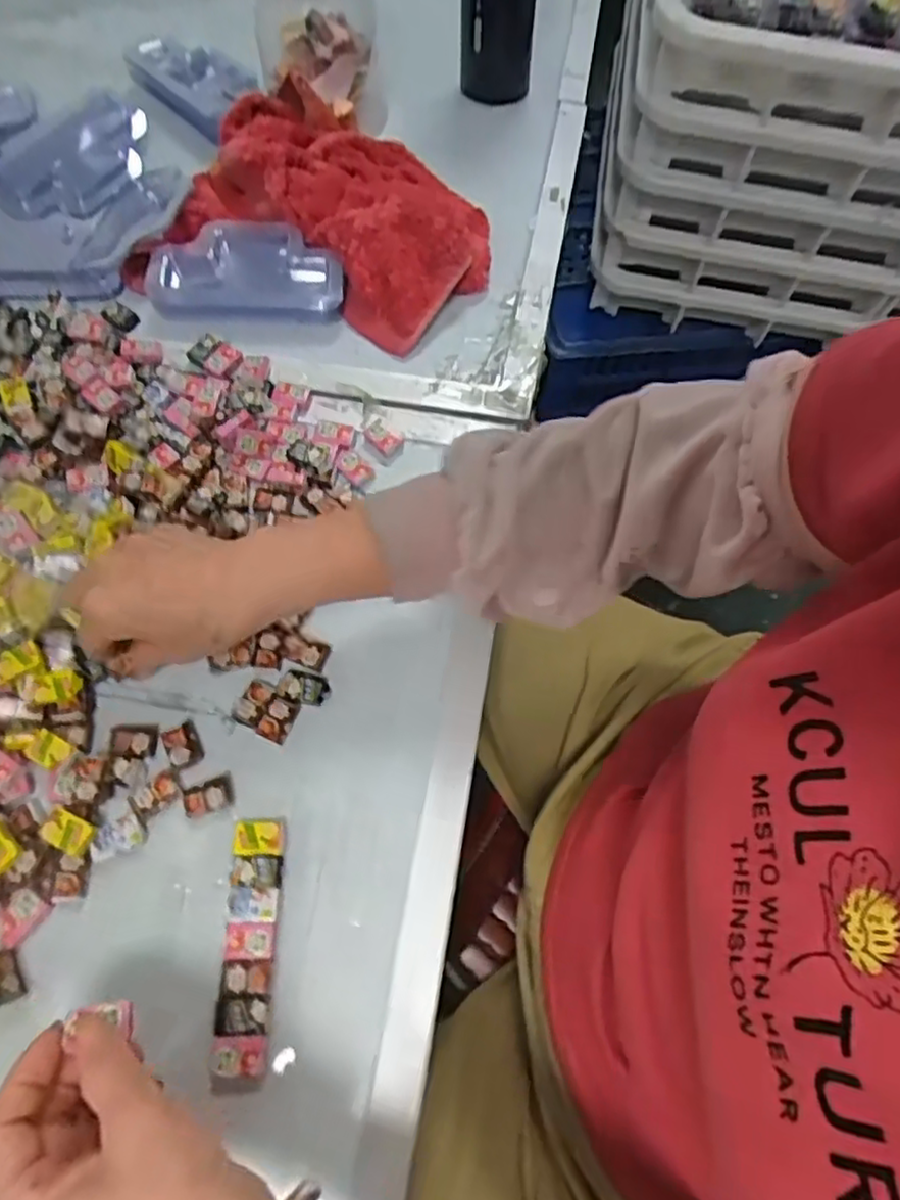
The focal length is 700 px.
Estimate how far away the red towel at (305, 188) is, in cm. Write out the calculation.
Endpoints: (220, 136), (487, 287)
Real size: about 23.4 cm
Size in the image = sqrt((487 - 220)^2 + (287 - 136)^2) = 307 px
Depth = focal length * real size / size in the image = 700 * 23.4 / 307 = 53.4 cm
